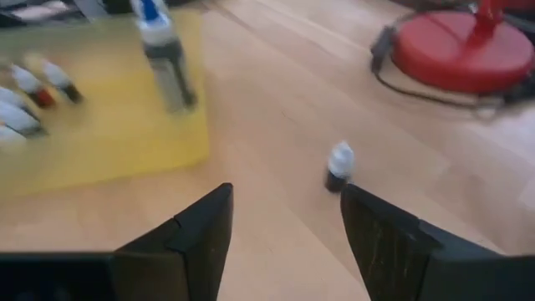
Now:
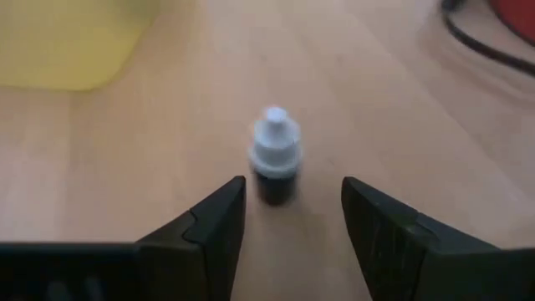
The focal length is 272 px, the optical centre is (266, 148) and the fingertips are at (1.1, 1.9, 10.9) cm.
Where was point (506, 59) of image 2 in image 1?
[424, 97]
